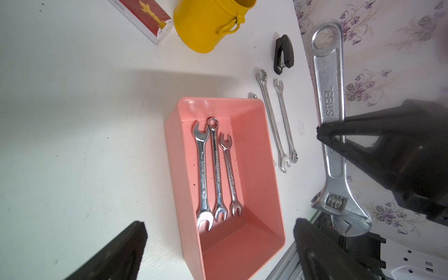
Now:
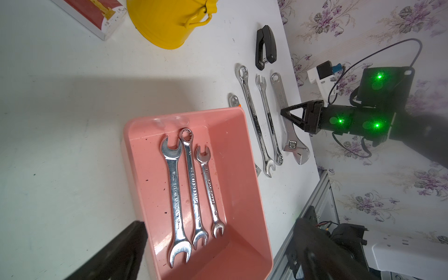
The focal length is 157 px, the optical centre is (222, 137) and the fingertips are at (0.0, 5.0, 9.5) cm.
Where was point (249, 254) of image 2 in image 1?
[265, 234]
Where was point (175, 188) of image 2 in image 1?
[203, 165]
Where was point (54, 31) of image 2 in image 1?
[125, 37]
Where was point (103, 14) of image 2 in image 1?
[158, 25]
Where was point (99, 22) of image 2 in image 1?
[155, 31]
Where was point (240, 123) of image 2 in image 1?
[260, 115]
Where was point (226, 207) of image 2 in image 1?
[243, 191]
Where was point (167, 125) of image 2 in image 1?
[198, 113]
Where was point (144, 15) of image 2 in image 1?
[187, 25]
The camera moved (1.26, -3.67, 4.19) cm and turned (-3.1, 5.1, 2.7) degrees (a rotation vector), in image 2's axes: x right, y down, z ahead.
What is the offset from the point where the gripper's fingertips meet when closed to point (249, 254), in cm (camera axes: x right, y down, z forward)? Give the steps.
Same point in image 1: (265, 234)
Lens distortion: small
Corrected for the turn = (265, 234) rotated by (3.1, -5.1, -2.7) degrees = (253, 219)
Parallax in y = 219 - 254 = -35 px
Pixels from centre = 219 - 137 = 82 px
Depth = (focal length * move down - pixels from centre * move ahead) / parallax = (157 * (-3.67) - 82 * 4.19) / (-35) = (-576.19 - 343.58) / (-35) = -919.77 / (-35) = 26.3 cm
Right of the camera: about 4.5 cm
Down from the camera: about 18.4 cm
From the fingertips = (right, down, depth) - fingertips = (4.5, 18.4, 26.3) - (0.0, 5.0, 9.5) = (4.5, 13.4, 16.8) cm
Between the fingers? no
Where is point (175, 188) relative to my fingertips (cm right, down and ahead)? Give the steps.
Same point in image 1: (203, 165)
Lens distortion: small
Corrected for the turn = (203, 165) rotated by (3.1, -5.1, -2.7) degrees = (190, 158)
Parallax in y = 158 - 188 = -30 px
Pixels from centre = 158 - 137 = 21 px
Depth = (focal length * move down - pixels from centre * move ahead) / parallax = (157 * (-3.67) - 21 * 4.19) / (-30) = (-576.19 - 87.99) / (-30) = -664.18 / (-30) = 22.1 cm
Right of the camera: about -6.5 cm
Down from the camera: about 6.6 cm
From the fingertips = (right, down, depth) - fingertips = (-6.5, 6.6, 22.1) - (0.0, 5.0, 9.5) = (-6.5, 1.6, 12.6) cm
Between the fingers? no
